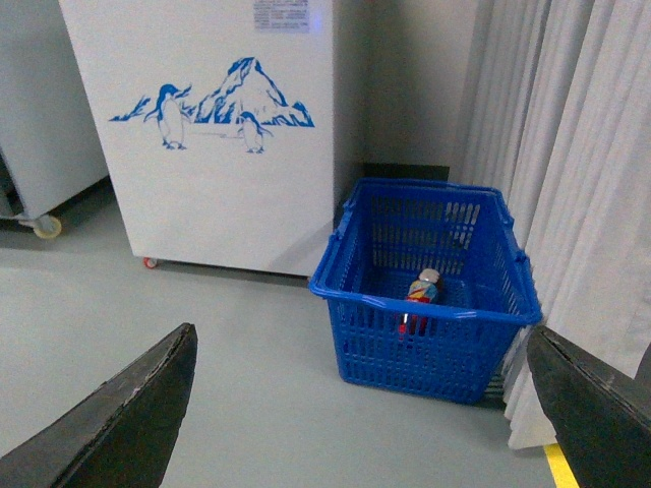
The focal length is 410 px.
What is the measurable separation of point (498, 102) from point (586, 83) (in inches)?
16.39

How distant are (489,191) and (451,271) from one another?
22.5cm

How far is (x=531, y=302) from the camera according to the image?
1.848 ft

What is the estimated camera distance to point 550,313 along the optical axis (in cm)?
52.7

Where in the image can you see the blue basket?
[351, 290]

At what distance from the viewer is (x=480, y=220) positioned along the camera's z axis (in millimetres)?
883

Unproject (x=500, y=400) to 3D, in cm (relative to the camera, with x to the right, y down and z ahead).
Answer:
(32.2, 27.8, 74.0)

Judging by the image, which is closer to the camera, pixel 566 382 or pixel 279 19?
pixel 566 382

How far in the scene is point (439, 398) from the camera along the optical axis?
721 millimetres

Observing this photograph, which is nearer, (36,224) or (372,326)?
(372,326)

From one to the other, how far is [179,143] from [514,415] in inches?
30.66

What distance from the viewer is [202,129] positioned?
78.1 centimetres

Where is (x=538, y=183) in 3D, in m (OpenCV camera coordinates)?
(0.339, -0.104, 0.642)

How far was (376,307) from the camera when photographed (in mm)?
589

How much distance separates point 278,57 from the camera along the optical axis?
27.00 inches

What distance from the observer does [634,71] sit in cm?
38.3

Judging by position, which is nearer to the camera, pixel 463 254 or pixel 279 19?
pixel 279 19

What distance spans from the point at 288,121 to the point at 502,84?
1.545ft
